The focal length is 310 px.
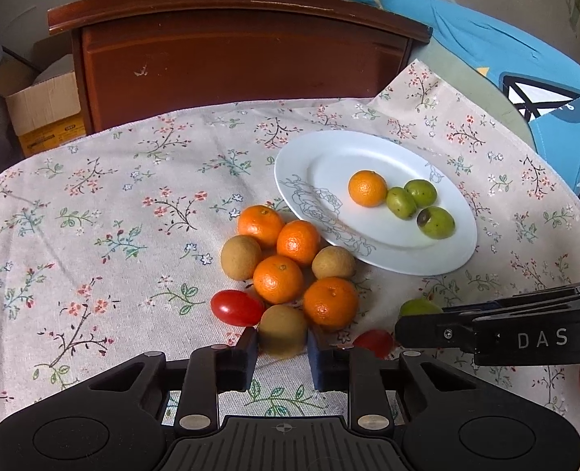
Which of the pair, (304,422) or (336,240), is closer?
(304,422)

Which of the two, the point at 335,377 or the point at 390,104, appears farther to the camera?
the point at 390,104

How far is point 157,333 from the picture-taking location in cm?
16.1

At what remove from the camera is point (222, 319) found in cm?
16.6

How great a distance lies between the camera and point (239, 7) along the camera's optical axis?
9.74 inches

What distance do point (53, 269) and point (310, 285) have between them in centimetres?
18.7

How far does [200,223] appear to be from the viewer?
8.80 inches

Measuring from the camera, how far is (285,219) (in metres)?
0.242

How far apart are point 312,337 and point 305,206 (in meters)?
0.124

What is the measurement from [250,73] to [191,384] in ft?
1.148

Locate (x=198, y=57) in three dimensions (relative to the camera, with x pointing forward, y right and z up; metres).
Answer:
(0.286, -0.099, 0.199)

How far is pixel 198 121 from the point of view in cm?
31.7

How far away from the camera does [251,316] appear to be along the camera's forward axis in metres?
0.165

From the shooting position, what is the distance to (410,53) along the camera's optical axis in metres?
0.401

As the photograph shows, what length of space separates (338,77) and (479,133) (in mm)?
206

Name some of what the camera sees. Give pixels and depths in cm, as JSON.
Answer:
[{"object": "bench", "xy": [80, 223], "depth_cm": 20.6}, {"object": "brown fruit", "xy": [283, 329], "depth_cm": 14.6}, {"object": "orange", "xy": [330, 302], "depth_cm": 16.9}]

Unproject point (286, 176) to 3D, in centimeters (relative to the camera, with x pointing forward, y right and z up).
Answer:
(25.9, -0.3, 5.1)
